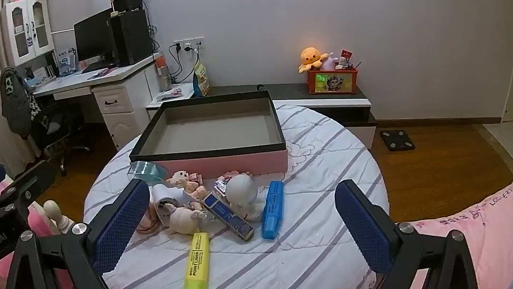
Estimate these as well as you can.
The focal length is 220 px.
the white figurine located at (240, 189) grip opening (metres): 0.042
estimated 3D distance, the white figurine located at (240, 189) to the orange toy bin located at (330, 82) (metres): 1.242
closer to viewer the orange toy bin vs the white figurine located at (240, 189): white figurine
